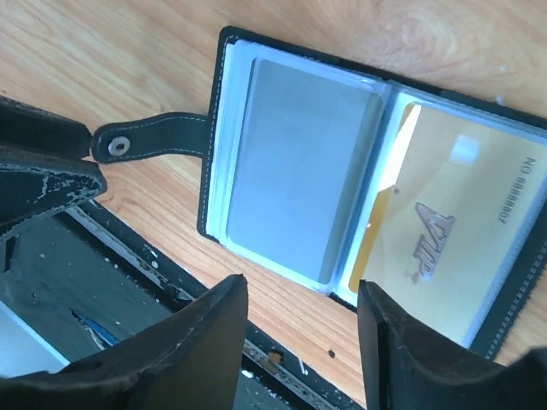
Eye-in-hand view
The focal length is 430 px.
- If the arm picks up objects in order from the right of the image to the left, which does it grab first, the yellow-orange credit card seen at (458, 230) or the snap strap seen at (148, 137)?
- The yellow-orange credit card
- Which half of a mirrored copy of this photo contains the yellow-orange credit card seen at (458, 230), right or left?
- Left
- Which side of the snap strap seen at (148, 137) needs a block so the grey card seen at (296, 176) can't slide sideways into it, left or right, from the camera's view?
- Right
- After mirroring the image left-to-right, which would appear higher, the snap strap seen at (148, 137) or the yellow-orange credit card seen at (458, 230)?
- The snap strap
